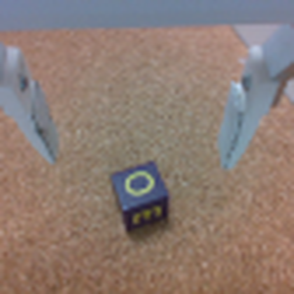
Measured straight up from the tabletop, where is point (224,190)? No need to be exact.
0 cm

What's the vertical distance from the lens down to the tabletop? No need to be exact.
27 cm

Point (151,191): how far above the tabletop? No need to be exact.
3 cm

